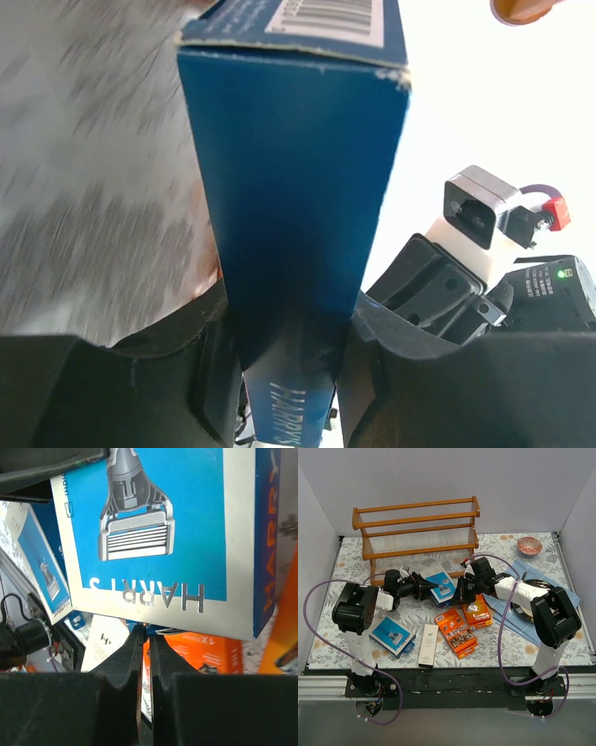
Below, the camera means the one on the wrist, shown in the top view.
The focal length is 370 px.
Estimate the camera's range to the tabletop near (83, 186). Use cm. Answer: The depth is 12 centimetres.
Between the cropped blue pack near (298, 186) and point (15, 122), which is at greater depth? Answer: point (15, 122)
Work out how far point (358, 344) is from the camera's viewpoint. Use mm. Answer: It's roughly 70 millimetres from the lens.
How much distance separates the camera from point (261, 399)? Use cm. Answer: Close to 13 centimetres.
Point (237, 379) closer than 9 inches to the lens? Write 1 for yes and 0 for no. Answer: 1
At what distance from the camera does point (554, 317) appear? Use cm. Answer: It's roughly 26 centimetres from the lens.
